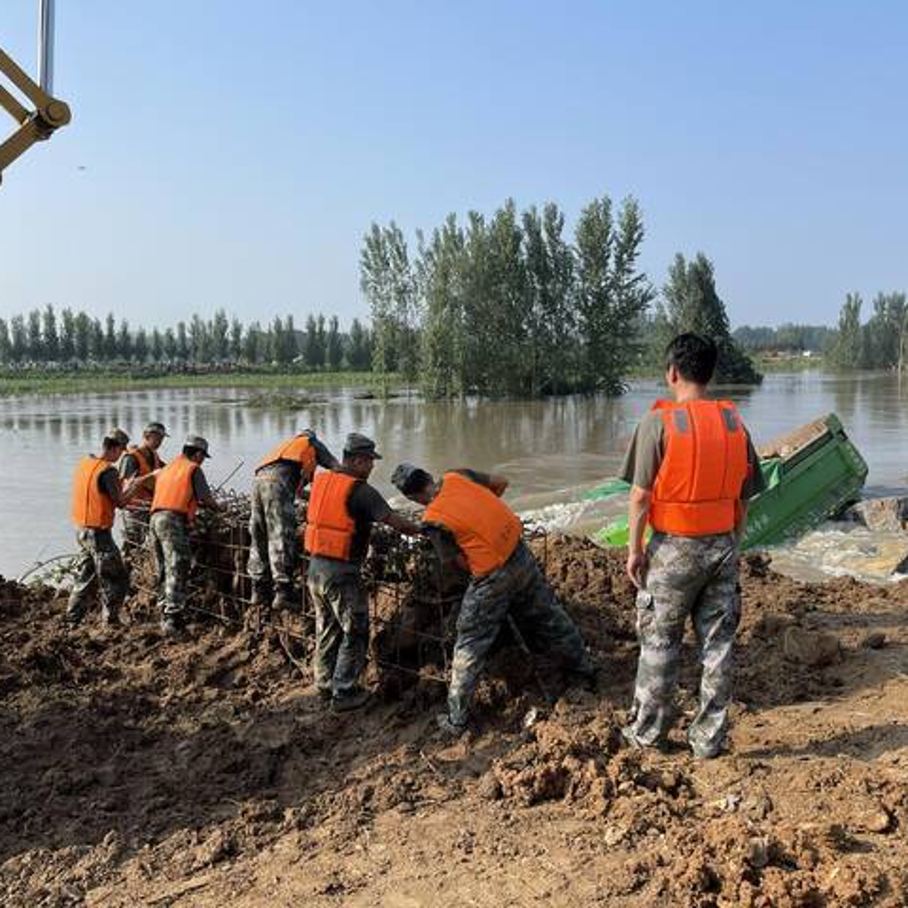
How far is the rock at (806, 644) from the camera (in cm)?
581.2
